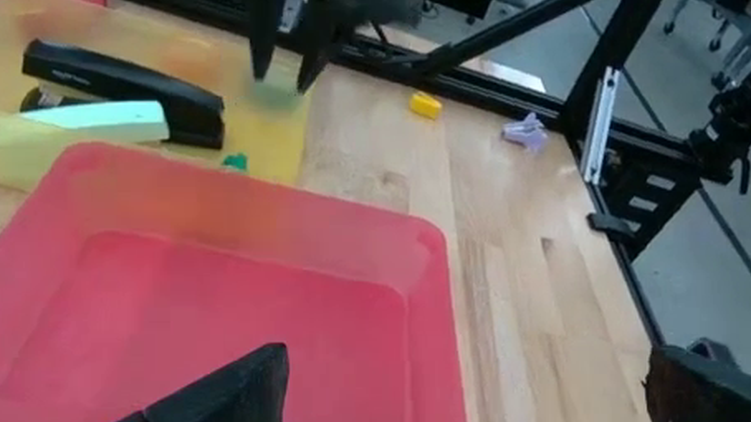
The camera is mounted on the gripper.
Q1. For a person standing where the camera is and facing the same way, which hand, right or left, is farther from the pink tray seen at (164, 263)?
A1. Right.

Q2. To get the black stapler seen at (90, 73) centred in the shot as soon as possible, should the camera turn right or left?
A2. Left.

